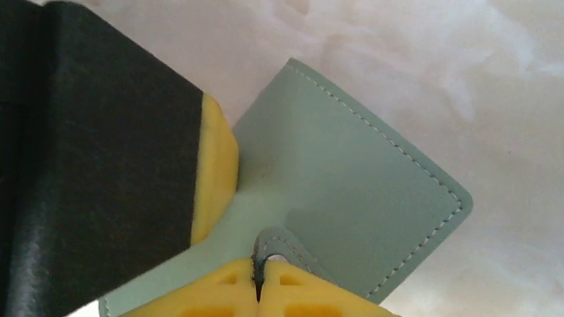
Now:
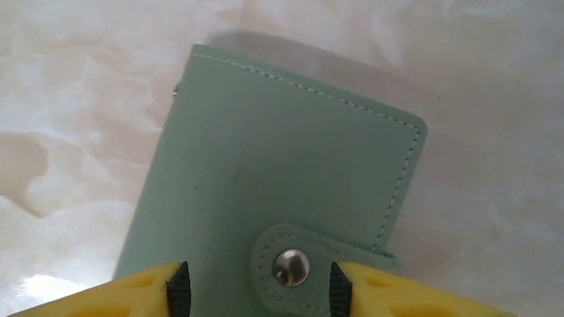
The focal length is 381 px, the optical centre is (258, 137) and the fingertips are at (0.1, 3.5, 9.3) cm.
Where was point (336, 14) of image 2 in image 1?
[410, 67]
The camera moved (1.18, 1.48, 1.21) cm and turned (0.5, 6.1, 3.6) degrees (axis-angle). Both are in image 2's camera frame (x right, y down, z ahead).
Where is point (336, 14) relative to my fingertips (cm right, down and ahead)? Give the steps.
Match in image 1: (410, 67)
Lens distortion: small
Corrected for the turn = (410, 67) rotated by (-0.5, -6.1, -3.6) degrees = (360, 65)
Disparity in y = 65 - 14 = 51 px
Pixels from centre = 65 - 137 = -72 px
Depth = (focal length * move down - pixels from centre * move ahead) / disparity = (381 * 1.48 - (-72) * 1.21) / 51 = (563.88 - (-87.12)) / 51 = 651 / 51 = 12.8 cm
Right of the camera = (x - centre x) * depth / focal length = (336 - 258) * 12.8 / 381 = 2.6 cm
Down from the camera = (y - centre y) * depth / focal length = (14 - 137) * 12.8 / 381 = -4.1 cm
From the fingertips = (right, down, depth) - fingertips = (2.6, -4.1, 12.8) - (0.1, 3.5, 9.3) = (2.5, -7.6, 3.5) cm
If I closed now, would that point be between the fingertips? no
